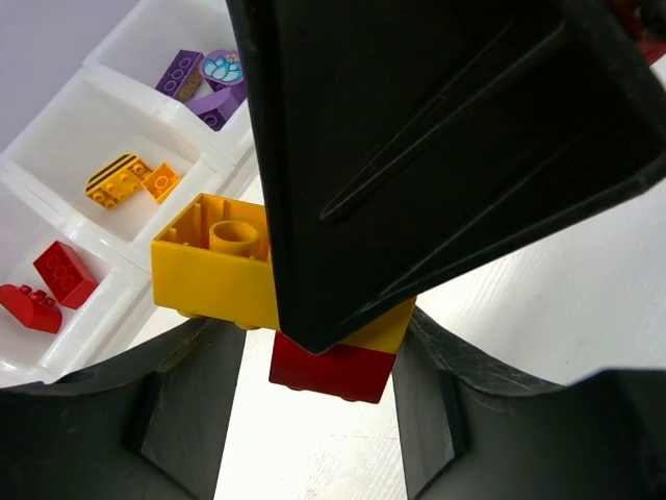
(1) In the left-right direction, how far is the long yellow lego near (211, 255) from the fingers? Answer in cm. Reply in plain English.
Solution: Around 2.1 cm to the left.
(2) In this wrist-cam shot, is the small red lego near (35, 309) on the left or the right side of the fingers? Reply in plain English.
Solution: I'm going with left.
(3) What's the forward offset of the small red lego near (35, 309) from the fingertips along the tool axis? Answer in cm. Reply in plain English.
Solution: Looks like 10.6 cm.
(4) Can you tell how far the long yellow lego near (211, 255) is from the camera? Answer in cm. Reply in plain English.
Solution: Approximately 9.4 cm.
